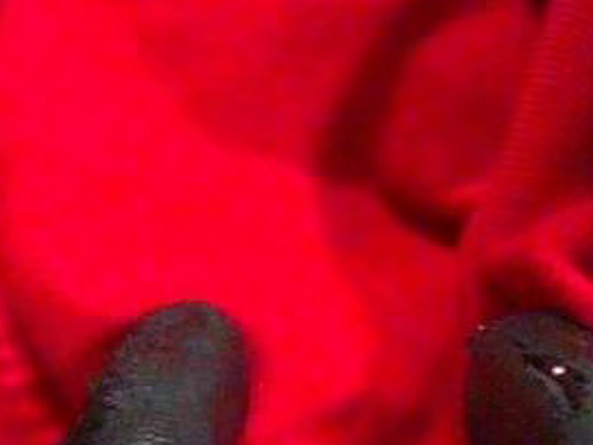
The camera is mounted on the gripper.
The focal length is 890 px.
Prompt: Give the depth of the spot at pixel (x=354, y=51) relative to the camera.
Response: 124mm

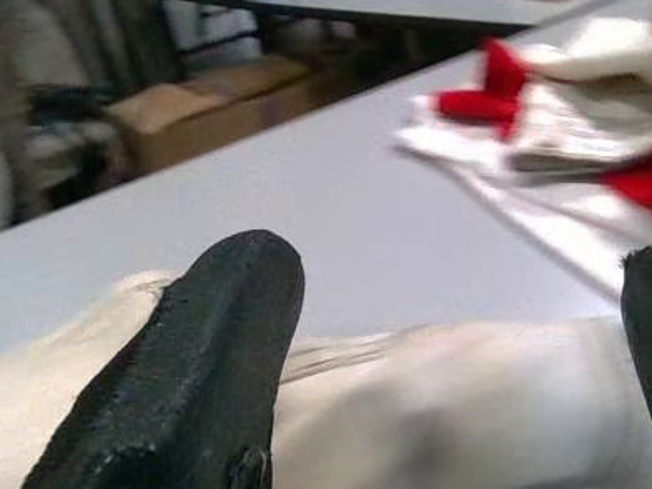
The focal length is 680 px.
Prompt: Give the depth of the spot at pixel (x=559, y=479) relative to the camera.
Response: 177mm

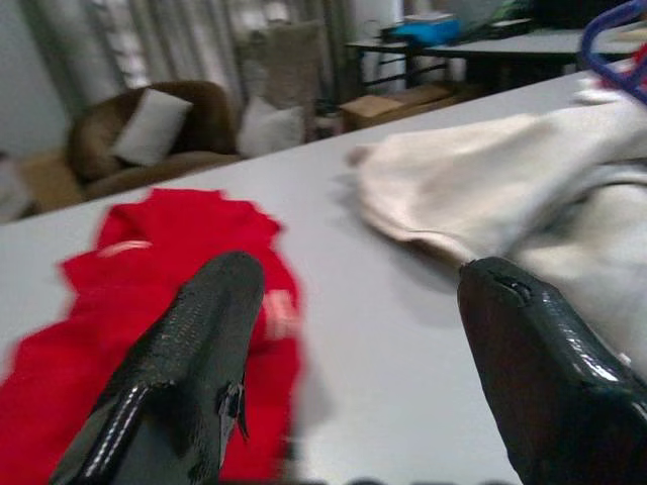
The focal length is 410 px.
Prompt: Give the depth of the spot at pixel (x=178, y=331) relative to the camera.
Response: 64mm

